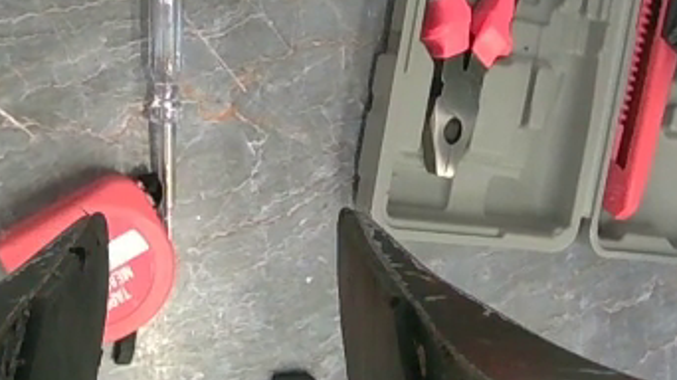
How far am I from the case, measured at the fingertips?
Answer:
10.9 inches away.
